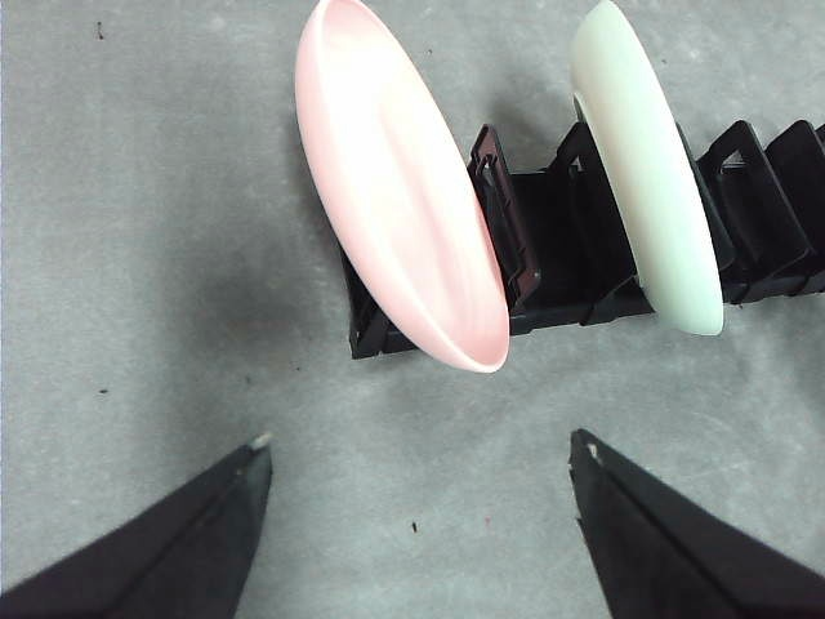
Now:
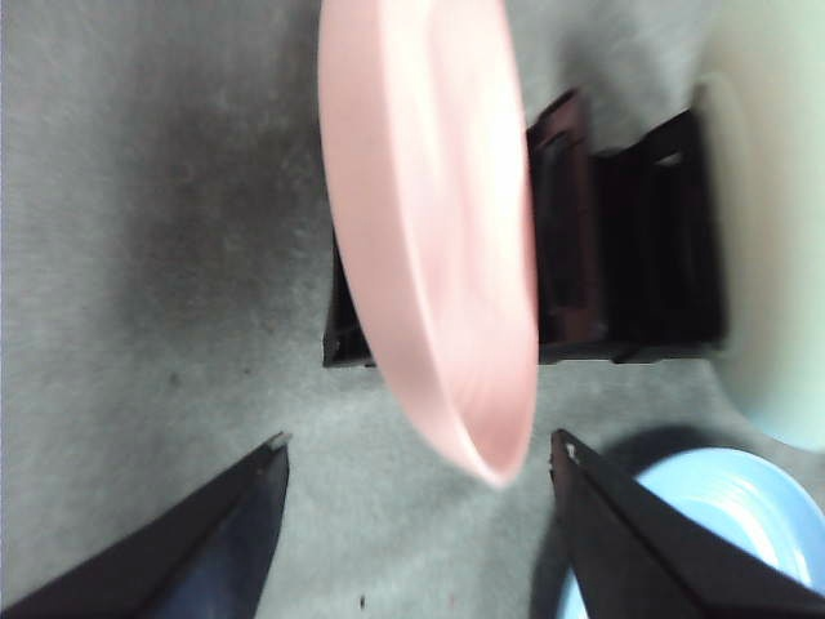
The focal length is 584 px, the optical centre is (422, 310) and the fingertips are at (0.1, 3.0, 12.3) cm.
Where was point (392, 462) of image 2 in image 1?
[418, 420]
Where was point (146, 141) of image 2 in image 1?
[204, 227]
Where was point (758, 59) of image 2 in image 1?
[585, 73]
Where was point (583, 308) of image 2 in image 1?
[525, 270]
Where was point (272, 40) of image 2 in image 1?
[278, 147]
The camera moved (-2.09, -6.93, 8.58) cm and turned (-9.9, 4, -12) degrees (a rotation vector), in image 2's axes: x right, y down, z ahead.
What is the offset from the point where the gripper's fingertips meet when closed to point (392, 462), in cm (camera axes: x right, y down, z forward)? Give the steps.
Same point in image 1: (418, 420)
Lens distortion: small
Without the rotation = (418, 420) rotated by (9.9, -4, 12) degrees = (366, 311)
Parallax in y = 311 - 462 = -151 px
Pixels from centre = 311 - 310 = 1 px
Depth = (focal length · move down - pixels from centre · move ahead) / parallax = (584 · (-6.93) - 1 · 8.58) / (-151) = (-4047.12 - 8.58) / (-151) = -4055.7 / (-151) = 26.9 cm
Right of the camera = (x - centre x) · depth / focal length = (392 - 422) · 26.9 / 584 = -1.4 cm
Down from the camera = (y - centre y) · depth / focal length = (462 - 310) · 26.9 / 584 = 7.0 cm
Offset = (right, down, depth) - fingertips = (-1.4, 7.0, 26.9) - (0.1, 3.0, 12.3) = (-1.5, 4.0, 14.6) cm
Would closing now pinch that exact spot? no
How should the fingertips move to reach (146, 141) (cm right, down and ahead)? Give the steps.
Same point in image 1: (204, 227)
Lens distortion: small
Without the rotation = (204, 227) rotated by (9.9, -4, 12) degrees = (180, 65)
Parallax in y = 65 - 141 = -76 px
Pixels from centre = 65 - 310 = -245 px
Depth = (focal length · move down - pixels from centre · move ahead) / parallax = (584 · (-6.93) - (-245) · 8.58) / (-76) = (-4047.12 - (-2102.1)) / (-76) = -1945.02 / (-76) = 25.6 cm
Right of the camera = (x - centre x) · depth / focal length = (146 - 422) · 25.6 / 584 = -12.1 cm
Down from the camera = (y - centre y) · depth / focal length = (141 - 310) · 25.6 / 584 = -7.4 cm
Offset = (right, down, depth) - fingertips = (-12.1, -7.4, 25.6) - (0.1, 3.0, 12.3) = (-12.2, -10.4, 13.3) cm
Would closing now pinch that exact spot? no
